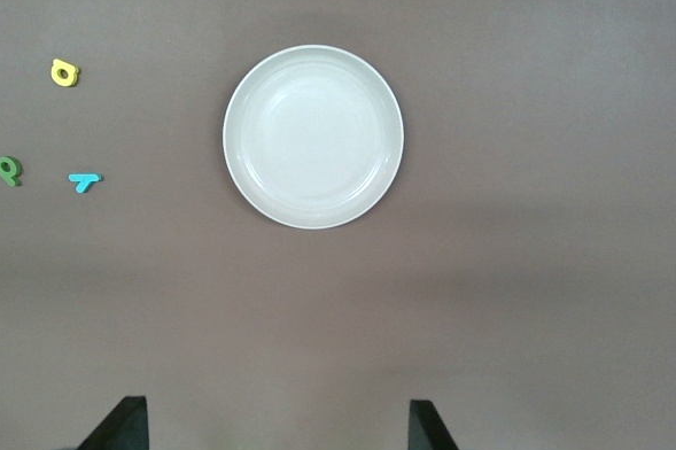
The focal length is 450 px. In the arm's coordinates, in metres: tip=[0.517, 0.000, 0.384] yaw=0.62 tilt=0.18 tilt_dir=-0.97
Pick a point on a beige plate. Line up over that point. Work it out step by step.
Beige plate: pixel (313, 137)
Where the gripper would land: (299, 203)
Offset right in the picture ≈ 0.017 m
Offset up in the picture ≈ 0.076 m
Picture right, in the arm's axes = (cos(yaw), sin(yaw)) = (cos(0.62), sin(0.62)) = (0.814, 0.581)
Picture up, in the arm's axes = (-sin(yaw), cos(yaw)) = (-0.581, 0.814)
Move = offset right * picture right + offset up * picture up = 0.017 * (0.814, 0.581) + 0.076 * (-0.581, 0.814) = (-0.030, 0.072) m
Goal = tip + move = (0.517, 0.000) + (-0.030, 0.072) = (0.487, 0.072) m
Length of the move = sqrt((-0.030)^2 + 0.072^2) = 0.078 m
Lined up to begin with (within 0.02 m)? 0.078 >= 0.02, so no
